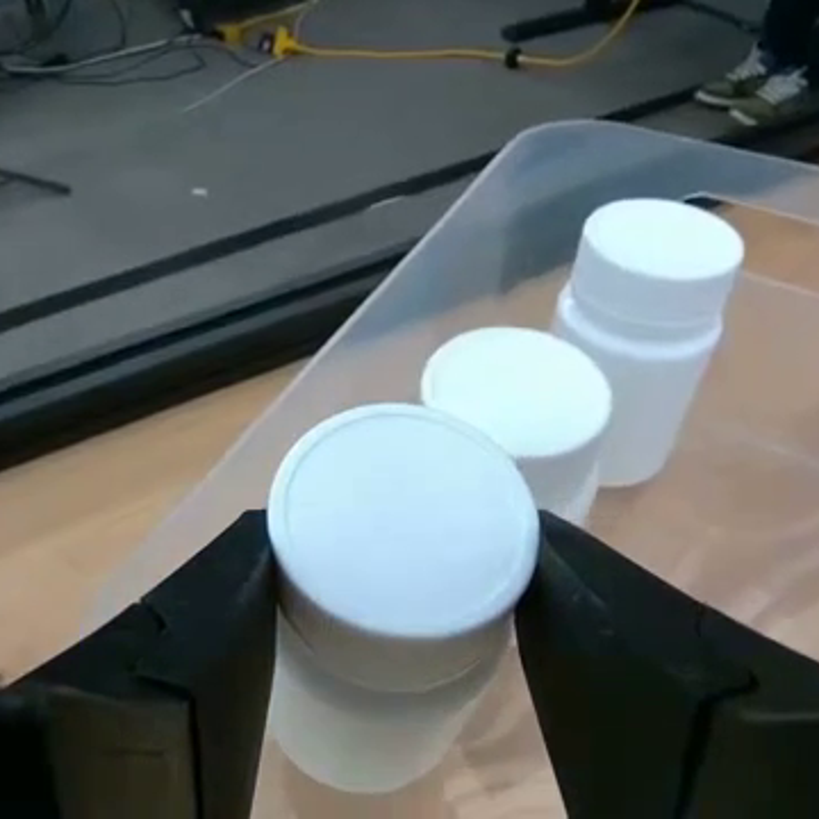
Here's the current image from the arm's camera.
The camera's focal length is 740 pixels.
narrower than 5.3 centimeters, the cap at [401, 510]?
Yes.
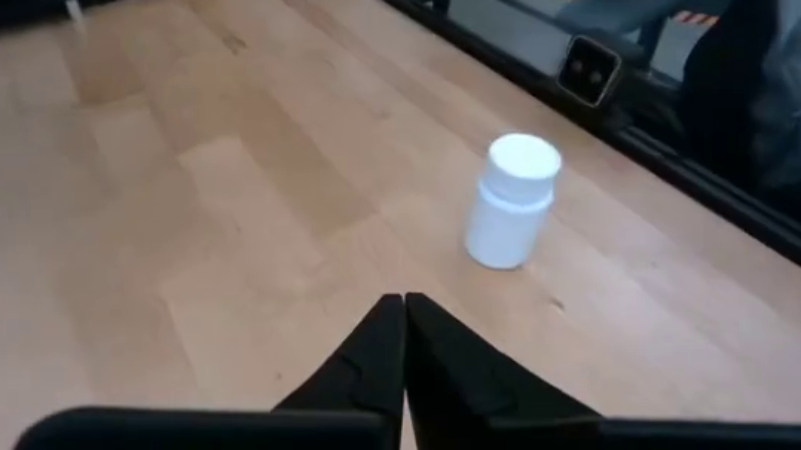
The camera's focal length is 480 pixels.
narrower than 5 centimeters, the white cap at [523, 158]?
Yes.
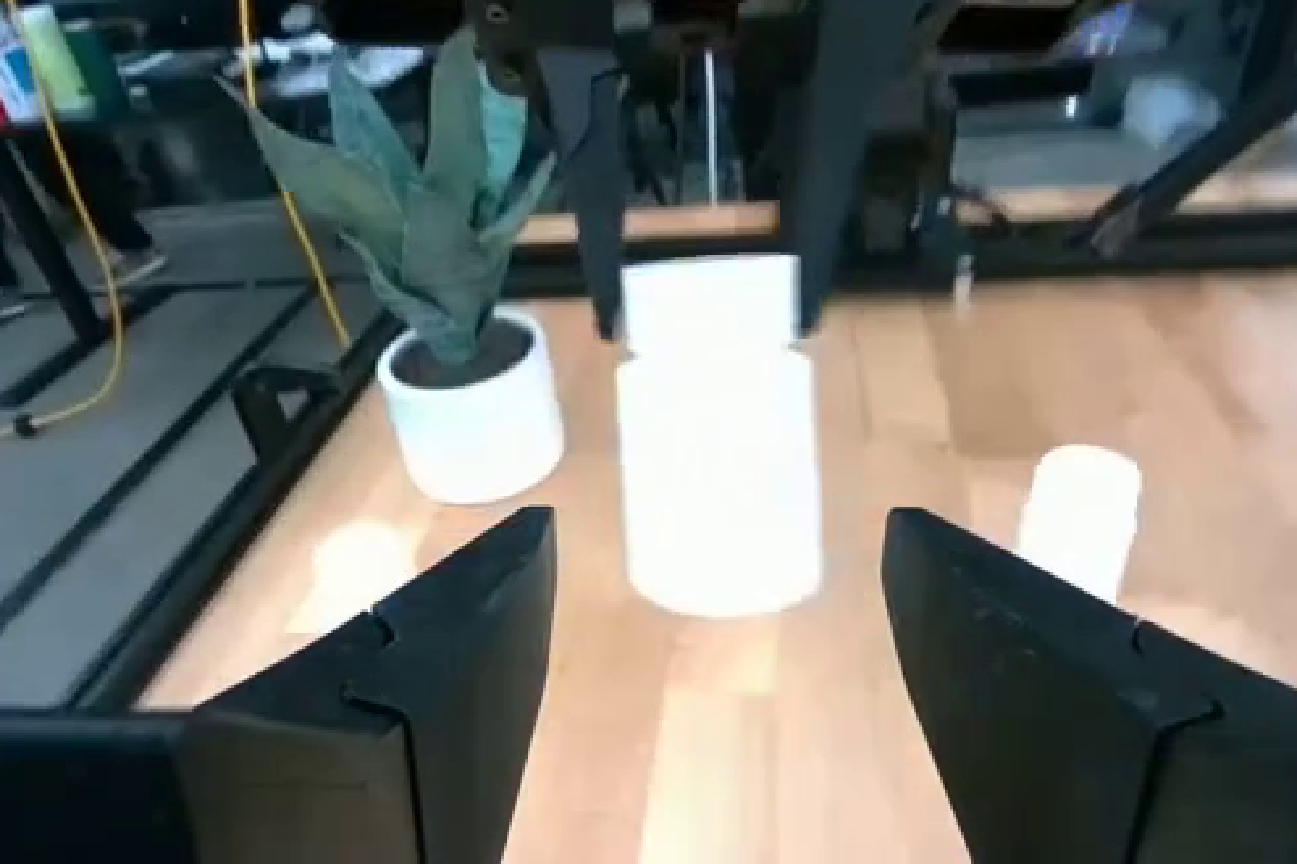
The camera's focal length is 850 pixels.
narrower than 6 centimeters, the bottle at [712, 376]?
Yes.
